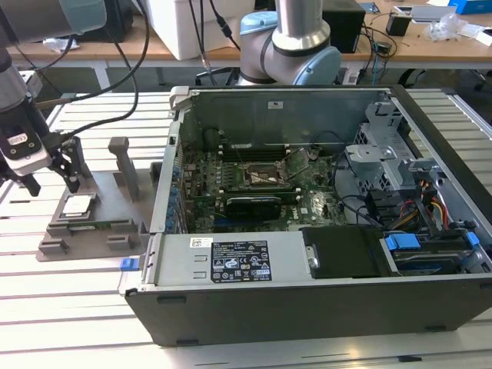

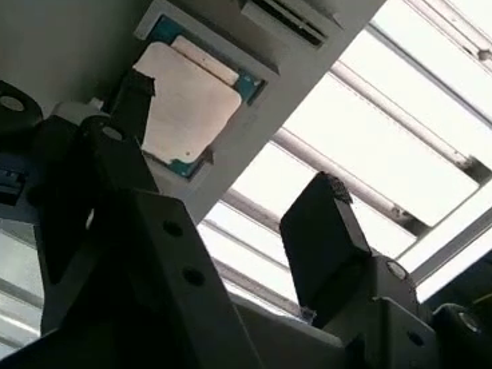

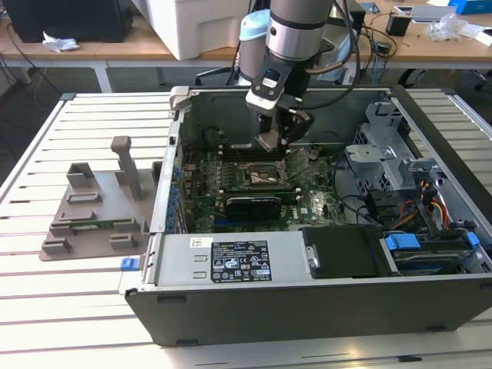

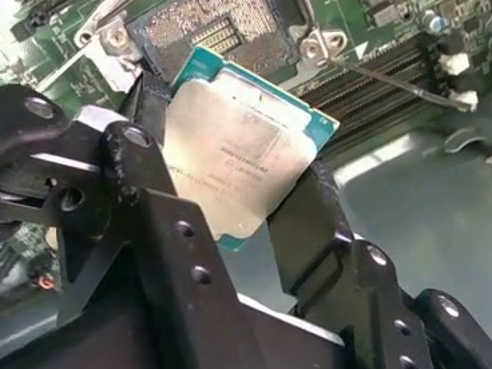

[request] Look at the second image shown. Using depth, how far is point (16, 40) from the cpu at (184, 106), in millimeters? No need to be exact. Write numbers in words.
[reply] seventy-two millimetres
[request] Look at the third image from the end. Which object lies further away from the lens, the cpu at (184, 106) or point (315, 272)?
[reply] the cpu at (184, 106)
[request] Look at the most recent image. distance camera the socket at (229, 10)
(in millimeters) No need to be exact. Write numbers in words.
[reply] two hundred twenty millimetres
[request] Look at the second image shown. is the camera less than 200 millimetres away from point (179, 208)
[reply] yep
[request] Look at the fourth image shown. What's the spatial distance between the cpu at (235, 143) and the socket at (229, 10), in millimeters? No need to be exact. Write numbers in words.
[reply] ninety-eight millimetres
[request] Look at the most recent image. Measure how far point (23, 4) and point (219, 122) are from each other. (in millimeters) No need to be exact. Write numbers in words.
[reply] one hundred seventeen millimetres
